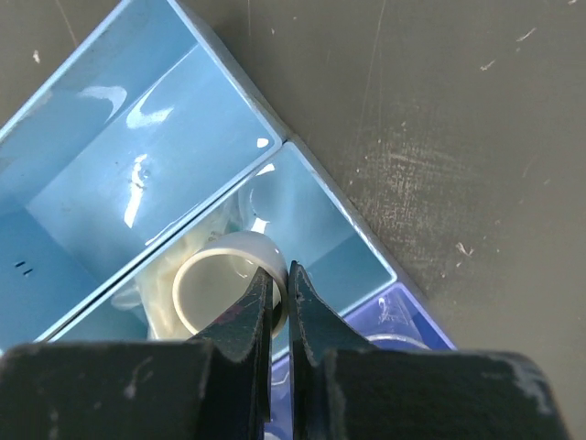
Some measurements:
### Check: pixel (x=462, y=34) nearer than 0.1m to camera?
no

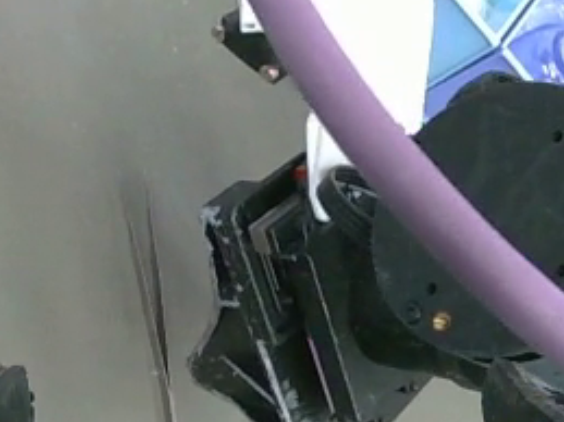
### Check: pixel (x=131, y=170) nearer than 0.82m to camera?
yes

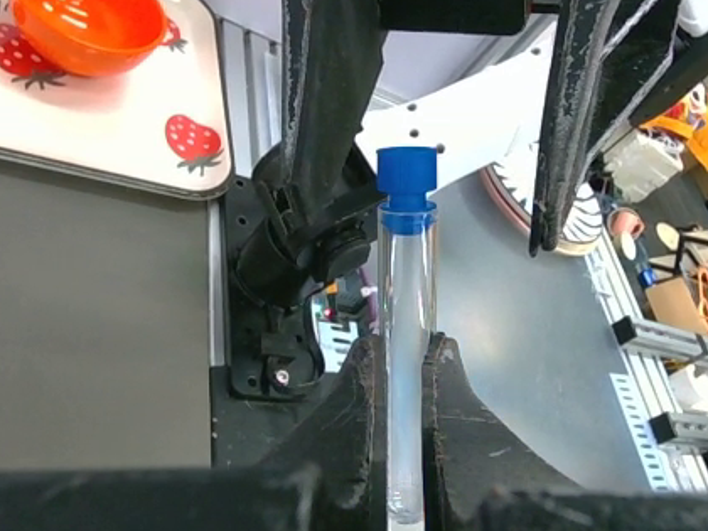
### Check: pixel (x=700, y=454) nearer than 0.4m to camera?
no

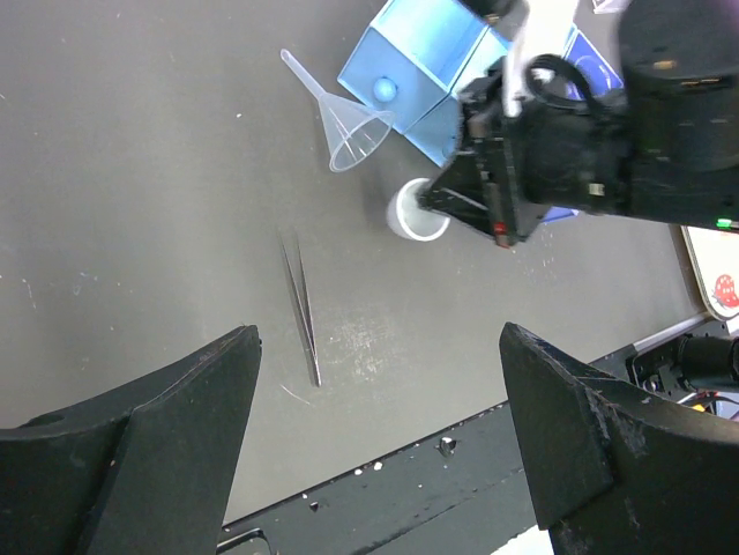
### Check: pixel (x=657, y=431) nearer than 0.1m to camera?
yes

